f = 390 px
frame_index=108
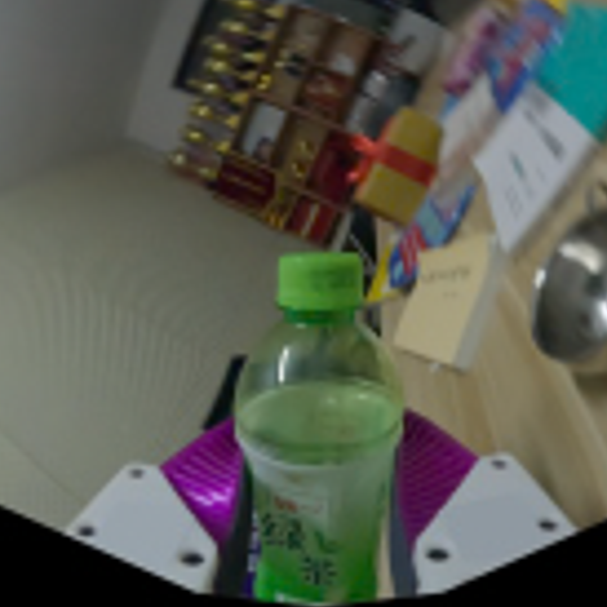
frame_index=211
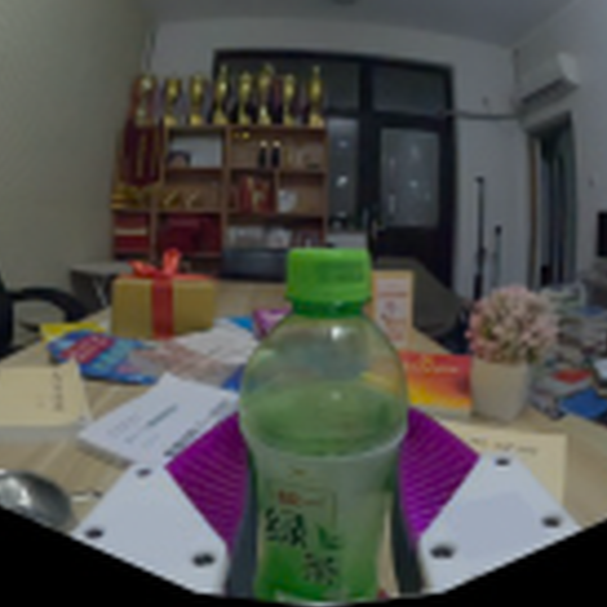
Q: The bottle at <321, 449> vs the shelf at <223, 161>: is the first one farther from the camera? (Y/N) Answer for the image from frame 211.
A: N
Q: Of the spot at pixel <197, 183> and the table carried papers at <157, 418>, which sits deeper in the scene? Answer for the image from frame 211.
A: the spot at pixel <197, 183>
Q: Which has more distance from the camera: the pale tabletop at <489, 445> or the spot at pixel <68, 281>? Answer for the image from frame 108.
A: the spot at pixel <68, 281>
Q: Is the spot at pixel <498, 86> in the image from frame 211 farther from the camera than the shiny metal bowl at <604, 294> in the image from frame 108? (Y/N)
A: Y
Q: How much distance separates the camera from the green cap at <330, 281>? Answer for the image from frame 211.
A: 10.3 cm
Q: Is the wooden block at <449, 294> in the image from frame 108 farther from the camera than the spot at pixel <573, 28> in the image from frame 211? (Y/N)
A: N
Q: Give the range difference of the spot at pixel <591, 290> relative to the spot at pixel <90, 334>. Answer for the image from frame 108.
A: -144.2 cm
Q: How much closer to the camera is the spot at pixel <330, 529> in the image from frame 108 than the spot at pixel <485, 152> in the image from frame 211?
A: 301.6 cm
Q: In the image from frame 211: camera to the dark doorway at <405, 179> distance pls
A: 315.9 cm
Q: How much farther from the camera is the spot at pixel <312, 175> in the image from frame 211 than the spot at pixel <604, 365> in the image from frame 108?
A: 287.4 cm
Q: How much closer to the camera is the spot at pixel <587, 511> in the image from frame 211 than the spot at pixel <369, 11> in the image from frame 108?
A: 216.5 cm
